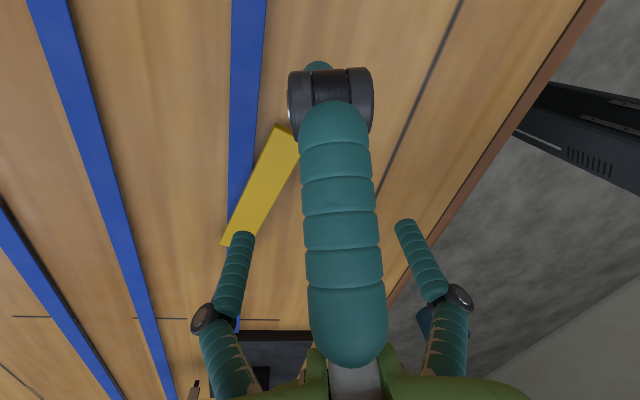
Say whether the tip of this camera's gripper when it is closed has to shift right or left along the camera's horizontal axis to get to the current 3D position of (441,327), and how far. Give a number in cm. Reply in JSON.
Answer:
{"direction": "right", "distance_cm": 4.7}

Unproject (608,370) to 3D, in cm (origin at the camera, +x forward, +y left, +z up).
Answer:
(245.3, -296.7, -175.4)

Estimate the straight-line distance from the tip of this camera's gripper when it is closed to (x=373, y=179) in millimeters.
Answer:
205

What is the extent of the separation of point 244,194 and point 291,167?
0.225ft

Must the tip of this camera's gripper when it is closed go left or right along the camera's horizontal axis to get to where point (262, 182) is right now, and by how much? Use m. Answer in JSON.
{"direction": "left", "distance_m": 0.071}

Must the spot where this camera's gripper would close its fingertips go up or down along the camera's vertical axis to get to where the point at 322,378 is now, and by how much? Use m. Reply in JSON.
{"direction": "down", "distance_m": 0.031}

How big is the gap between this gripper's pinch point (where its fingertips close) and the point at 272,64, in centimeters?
16.9

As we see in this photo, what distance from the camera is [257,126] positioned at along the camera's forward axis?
0.865ft

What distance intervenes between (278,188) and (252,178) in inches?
1.29

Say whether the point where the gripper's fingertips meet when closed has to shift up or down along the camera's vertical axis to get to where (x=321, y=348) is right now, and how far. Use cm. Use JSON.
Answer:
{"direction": "down", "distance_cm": 2.7}

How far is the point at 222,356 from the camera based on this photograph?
0.089 metres

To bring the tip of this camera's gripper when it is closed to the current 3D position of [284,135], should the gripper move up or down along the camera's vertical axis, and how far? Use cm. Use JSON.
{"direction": "up", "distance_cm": 6.6}

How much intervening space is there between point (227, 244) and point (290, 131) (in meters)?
0.185

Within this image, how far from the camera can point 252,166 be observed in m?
0.284

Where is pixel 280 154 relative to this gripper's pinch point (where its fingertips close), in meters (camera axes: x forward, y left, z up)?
(0.136, 0.046, 0.048)

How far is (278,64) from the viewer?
0.760ft

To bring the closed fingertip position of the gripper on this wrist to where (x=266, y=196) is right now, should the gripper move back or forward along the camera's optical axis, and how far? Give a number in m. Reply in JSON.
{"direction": "forward", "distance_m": 0.166}

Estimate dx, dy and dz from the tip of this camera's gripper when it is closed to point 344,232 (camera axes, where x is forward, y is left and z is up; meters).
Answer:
(-0.093, -0.002, -0.008)

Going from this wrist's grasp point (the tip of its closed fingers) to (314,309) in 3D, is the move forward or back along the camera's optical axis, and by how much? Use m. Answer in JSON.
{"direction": "back", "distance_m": 0.092}

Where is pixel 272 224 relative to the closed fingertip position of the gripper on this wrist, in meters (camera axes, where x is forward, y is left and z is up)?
(0.217, 0.071, -0.039)
